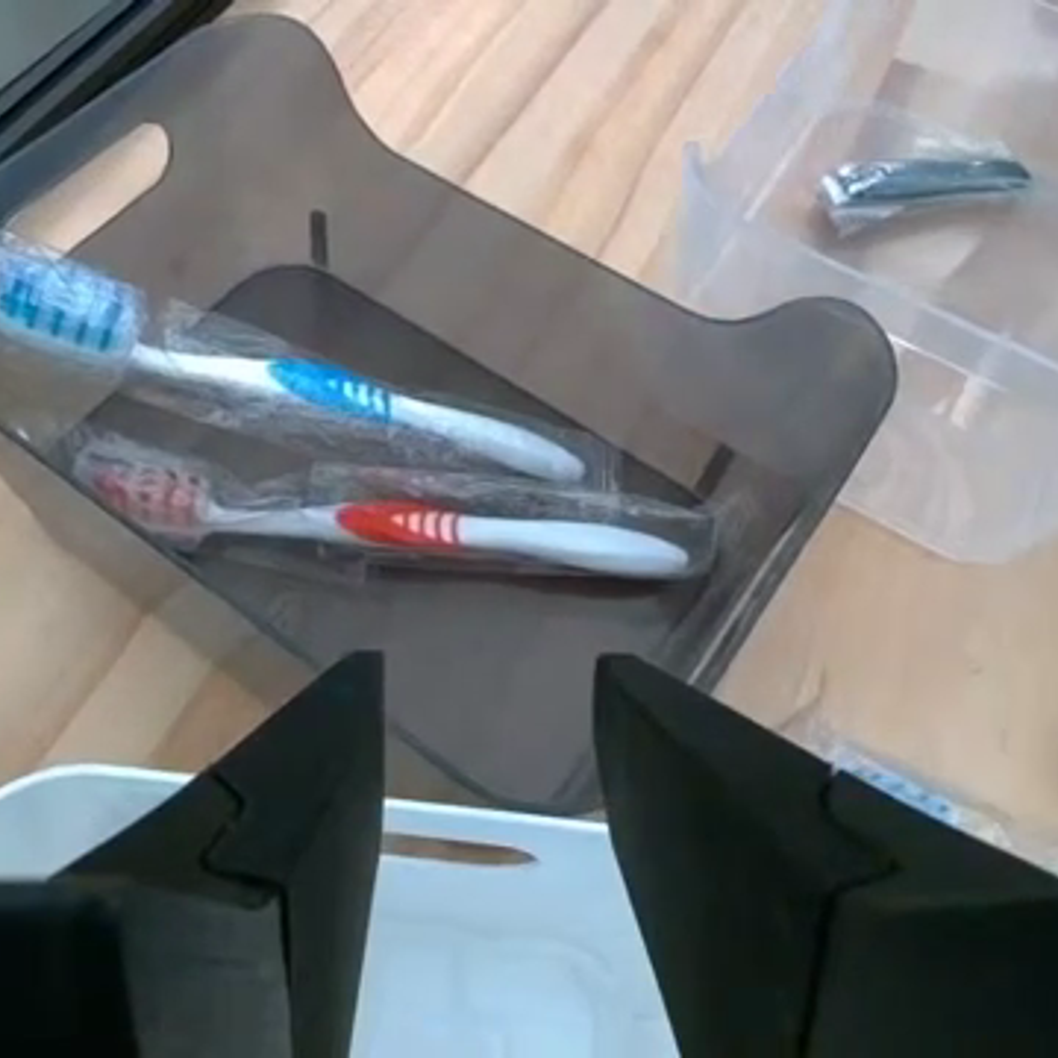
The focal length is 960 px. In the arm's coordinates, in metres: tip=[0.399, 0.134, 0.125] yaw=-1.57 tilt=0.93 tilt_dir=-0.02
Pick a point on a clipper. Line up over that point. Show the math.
Clipper: pixel (927, 183)
Going straight down, the gripper lands at: (464, 837)
Error right in the image ≈ 0.173 m
Error up in the image ≈ 0.238 m
Image right, in the arm's axes = (cos(yaw), sin(yaw)) = (cos(-1.57), sin(-1.57)) = (0.001, -1.000)
Image up, in the arm's axes = (-sin(yaw), cos(yaw)) = (1.000, 0.001)
Move = error right × image right + error up × image up = 0.173 × (0.001, -1.000) + 0.238 × (1.000, 0.001) = (0.238, -0.173) m
Target = tip + move = (0.399, 0.134) + (0.238, -0.173) = (0.637, -0.039) m
Distance to move = √(0.238² + (-0.173)²) = 0.294 m
Lined up before moving (within 0.02 m)? 0.294 ≥ 0.02, so no
